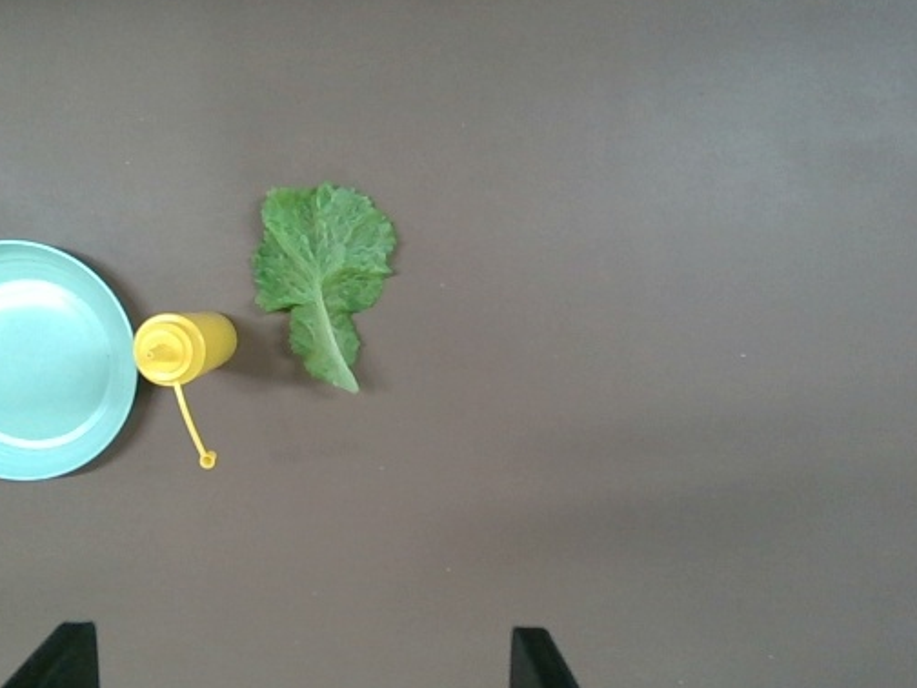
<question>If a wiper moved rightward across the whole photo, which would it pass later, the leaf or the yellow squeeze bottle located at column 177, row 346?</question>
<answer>The leaf.</answer>
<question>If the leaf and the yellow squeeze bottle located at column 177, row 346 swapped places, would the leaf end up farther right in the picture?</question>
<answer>No.</answer>
